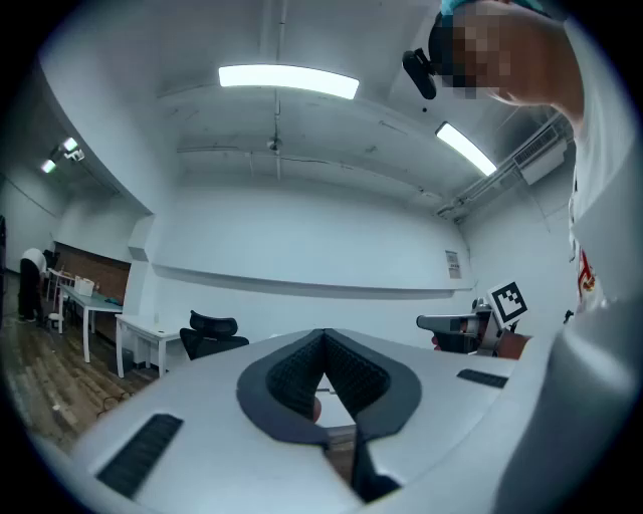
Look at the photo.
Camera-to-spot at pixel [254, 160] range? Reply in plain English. About 1.84 m from the camera.
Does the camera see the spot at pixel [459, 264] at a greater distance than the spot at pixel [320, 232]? yes
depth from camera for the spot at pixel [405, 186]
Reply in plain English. Around 2.20 m.
